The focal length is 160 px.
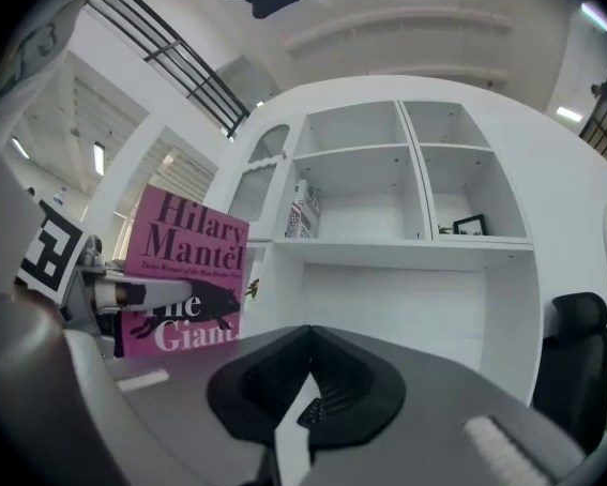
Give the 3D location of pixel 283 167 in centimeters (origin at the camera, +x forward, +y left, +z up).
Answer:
(53.4, 7.2, 26.2)

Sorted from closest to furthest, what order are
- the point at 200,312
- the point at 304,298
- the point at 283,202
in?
the point at 200,312
the point at 283,202
the point at 304,298

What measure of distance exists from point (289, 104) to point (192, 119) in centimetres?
110.7

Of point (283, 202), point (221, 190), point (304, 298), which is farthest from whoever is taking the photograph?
point (221, 190)

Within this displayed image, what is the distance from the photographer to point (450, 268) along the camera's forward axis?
1.310 ft

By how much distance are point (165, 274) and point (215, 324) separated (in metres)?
0.097

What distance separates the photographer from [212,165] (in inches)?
67.10

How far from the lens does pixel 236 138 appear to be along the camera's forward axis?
73.68 inches

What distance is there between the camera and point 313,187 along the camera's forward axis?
68.0 centimetres

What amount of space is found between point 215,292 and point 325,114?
0.804m

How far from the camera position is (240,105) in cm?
207.8

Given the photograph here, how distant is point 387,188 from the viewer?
1.916ft

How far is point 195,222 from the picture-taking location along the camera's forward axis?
18.9 centimetres

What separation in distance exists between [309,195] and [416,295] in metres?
0.521

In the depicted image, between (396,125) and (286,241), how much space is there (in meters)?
0.640

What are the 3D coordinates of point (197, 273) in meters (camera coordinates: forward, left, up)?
(0.185, 0.135, -0.038)

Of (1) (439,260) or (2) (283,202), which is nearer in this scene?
(1) (439,260)

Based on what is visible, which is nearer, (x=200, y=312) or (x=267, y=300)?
(x=200, y=312)

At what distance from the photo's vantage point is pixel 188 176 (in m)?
2.102

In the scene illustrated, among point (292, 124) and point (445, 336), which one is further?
point (292, 124)

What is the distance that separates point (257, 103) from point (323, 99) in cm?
349.0

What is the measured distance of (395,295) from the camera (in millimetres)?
480

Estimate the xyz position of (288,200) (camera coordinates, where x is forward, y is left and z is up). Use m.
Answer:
(0.525, 0.050, 0.140)
